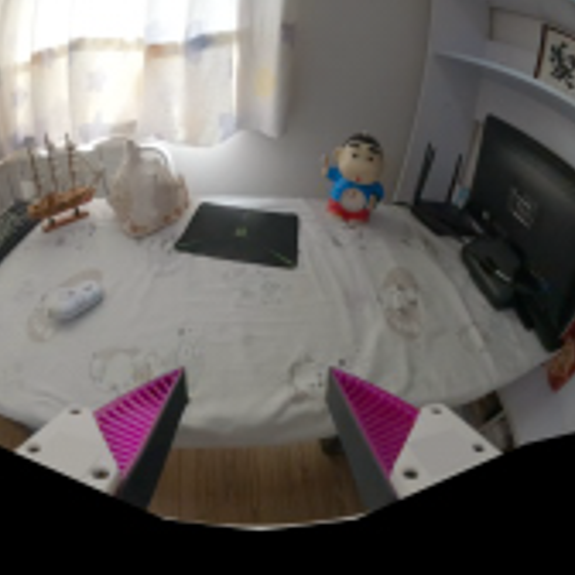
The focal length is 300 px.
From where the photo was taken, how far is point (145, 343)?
41.0 centimetres

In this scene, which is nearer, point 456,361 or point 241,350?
point 241,350

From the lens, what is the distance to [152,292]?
1.588ft

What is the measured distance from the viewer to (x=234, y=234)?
0.640 m

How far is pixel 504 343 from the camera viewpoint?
523mm

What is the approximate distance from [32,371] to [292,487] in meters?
0.983

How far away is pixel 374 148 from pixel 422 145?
45.2 cm

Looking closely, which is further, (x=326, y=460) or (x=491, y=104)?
(x=326, y=460)

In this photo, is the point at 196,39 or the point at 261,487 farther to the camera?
the point at 261,487

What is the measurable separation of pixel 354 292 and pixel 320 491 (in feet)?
2.840

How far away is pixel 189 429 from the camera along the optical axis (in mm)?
341

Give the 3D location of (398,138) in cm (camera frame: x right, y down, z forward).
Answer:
(40.7, -51.3, 91.5)

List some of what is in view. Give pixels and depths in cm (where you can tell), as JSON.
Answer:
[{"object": "black monitor", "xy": [545, 227]}, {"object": "mouse", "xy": [77, 302], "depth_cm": 40.1}, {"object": "white table", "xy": [254, 340], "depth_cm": 45.7}]

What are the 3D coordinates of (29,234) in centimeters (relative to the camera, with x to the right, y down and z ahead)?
(-62.6, -11.3, 51.5)

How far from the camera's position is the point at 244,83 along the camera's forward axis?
71.8 cm

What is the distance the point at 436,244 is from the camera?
2.460 feet

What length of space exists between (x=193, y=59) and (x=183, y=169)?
0.387 m

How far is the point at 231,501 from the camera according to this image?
86.9 centimetres
